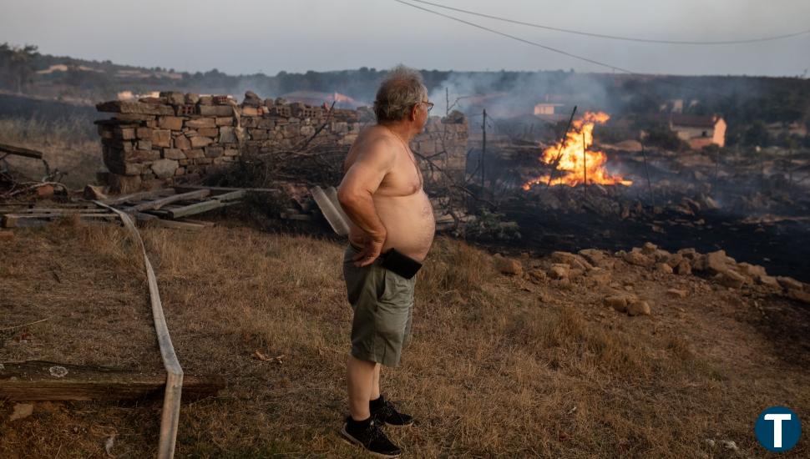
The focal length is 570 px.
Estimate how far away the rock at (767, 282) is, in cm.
836.7
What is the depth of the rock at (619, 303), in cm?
672.3
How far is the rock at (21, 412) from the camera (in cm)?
291.0
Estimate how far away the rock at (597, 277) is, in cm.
788.3
